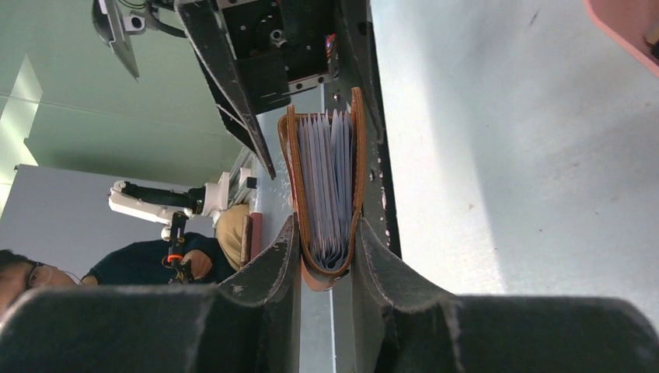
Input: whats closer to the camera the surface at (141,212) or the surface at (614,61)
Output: the surface at (614,61)
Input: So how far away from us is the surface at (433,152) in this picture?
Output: 29.4 cm
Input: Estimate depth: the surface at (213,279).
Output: 103.3 cm
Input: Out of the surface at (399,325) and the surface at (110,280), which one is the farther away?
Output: the surface at (110,280)
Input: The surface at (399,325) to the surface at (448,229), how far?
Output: 23.2 cm
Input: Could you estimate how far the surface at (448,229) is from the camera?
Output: 26.6 cm
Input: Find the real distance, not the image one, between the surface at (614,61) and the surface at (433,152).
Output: 13.7 cm
